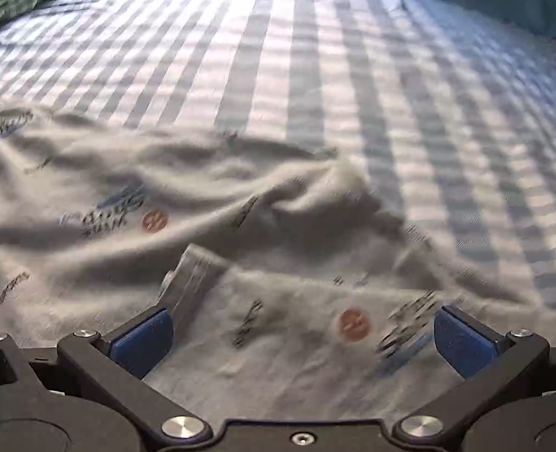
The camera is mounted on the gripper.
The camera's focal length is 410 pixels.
How far does pixel (333,42) lie from the point of view of this shot (m)? Round it. Number only.
Answer: 0.47
Depth of pixel (393,373) from the viewer (m)? Round it. Number only.
Answer: 0.19
what is distance between pixel (54,299) and pixel (250,129)
Answer in m. Round it. Number only.
Answer: 0.20
Give me the range from the camera to pixel (54,299). Answer in m. Round it. Number only.
Answer: 0.20
the camera and pixel (263,108) more than 0.2 m apart? (yes/no)
Answer: Yes
